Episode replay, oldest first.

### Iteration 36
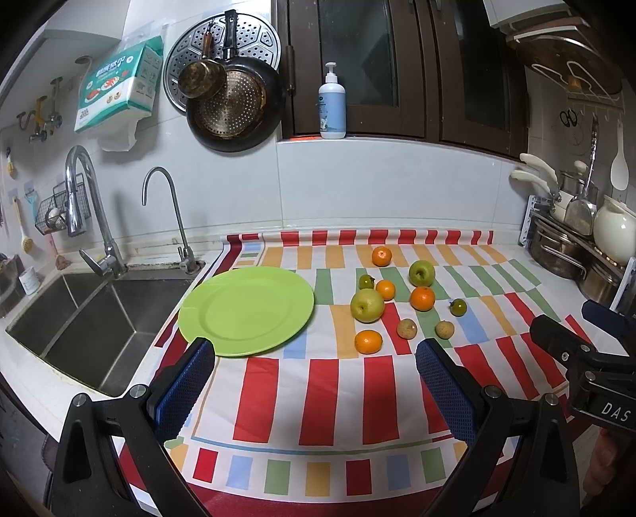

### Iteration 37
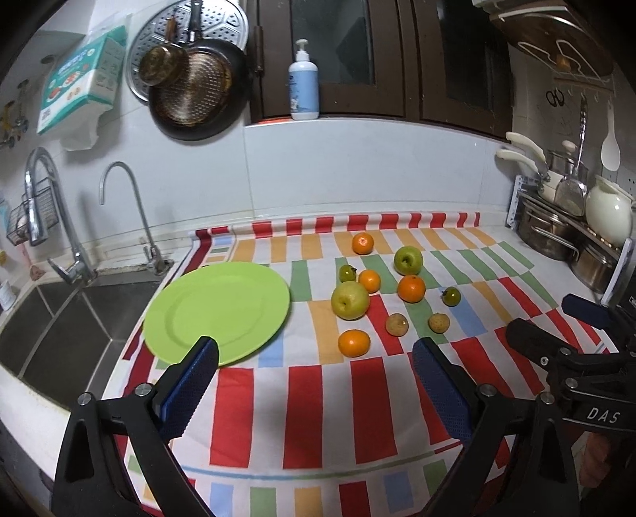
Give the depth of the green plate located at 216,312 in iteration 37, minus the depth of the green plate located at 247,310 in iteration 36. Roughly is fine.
-2 inches
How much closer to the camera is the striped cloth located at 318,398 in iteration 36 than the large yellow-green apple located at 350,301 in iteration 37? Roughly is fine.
2 inches
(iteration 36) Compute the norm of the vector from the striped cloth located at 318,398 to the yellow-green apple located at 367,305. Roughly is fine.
~6 inches
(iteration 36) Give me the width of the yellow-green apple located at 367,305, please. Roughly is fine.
~2 inches
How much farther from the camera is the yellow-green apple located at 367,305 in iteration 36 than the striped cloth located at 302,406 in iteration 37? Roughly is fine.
5 inches
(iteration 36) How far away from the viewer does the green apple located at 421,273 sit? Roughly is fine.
~16 inches
